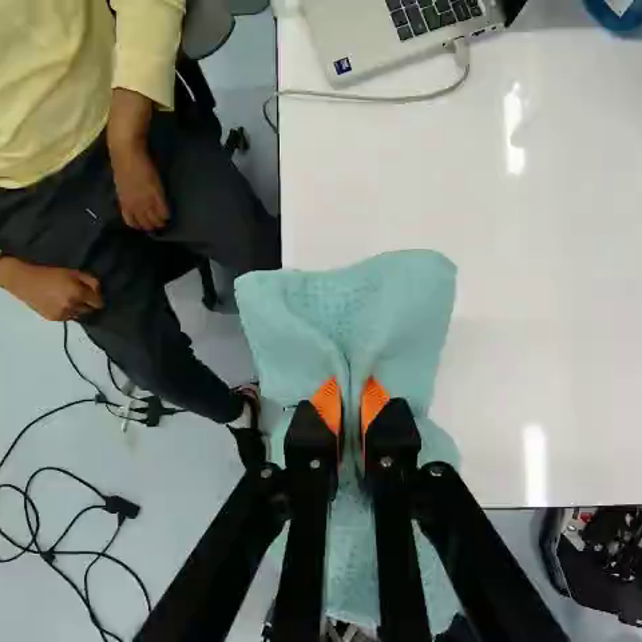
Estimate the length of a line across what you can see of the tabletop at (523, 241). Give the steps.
True size ~ 55.5 cm
Opposite edges: (518, 26), (530, 505)
Apparent size = sqrt((530 - 518)**2 + (505 - 26)**2) = 479 px
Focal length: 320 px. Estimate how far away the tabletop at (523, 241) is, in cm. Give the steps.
Distance from the camera = focal length * true size / apparent size = 320 * 55.5 / 479 = 37.1 cm
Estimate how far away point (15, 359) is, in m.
1.255
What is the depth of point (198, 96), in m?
0.703
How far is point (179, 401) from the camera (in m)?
0.763
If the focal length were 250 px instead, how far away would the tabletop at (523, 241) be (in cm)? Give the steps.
Distance from the camera = focal length * true size / apparent size = 250 * 55.5 / 479 = 29.0 cm
